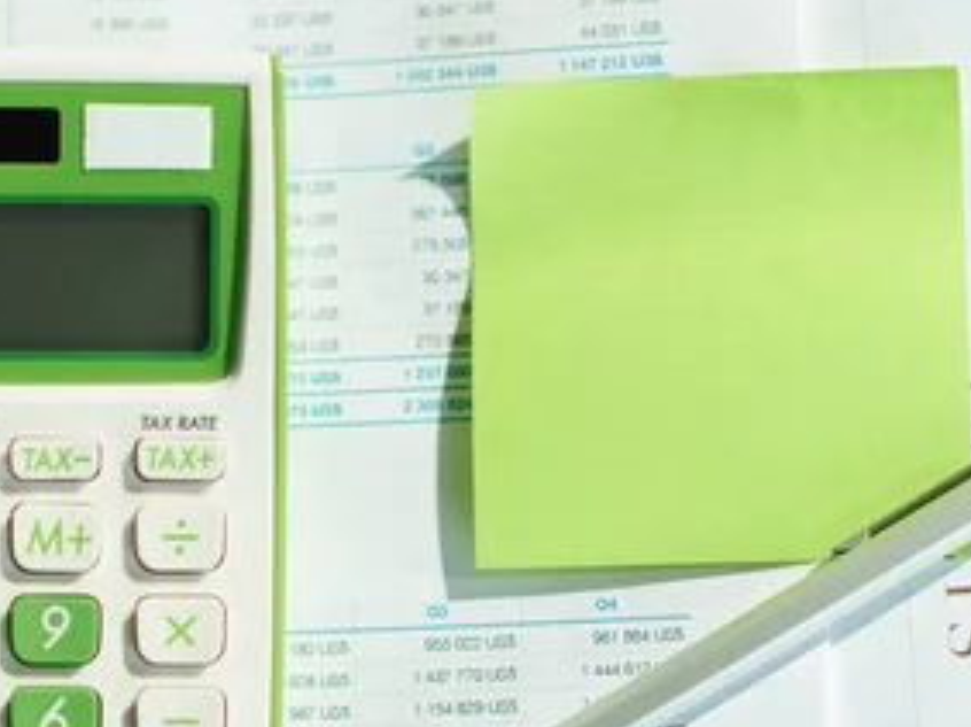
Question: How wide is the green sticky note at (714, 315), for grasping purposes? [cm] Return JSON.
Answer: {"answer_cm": 8.8}

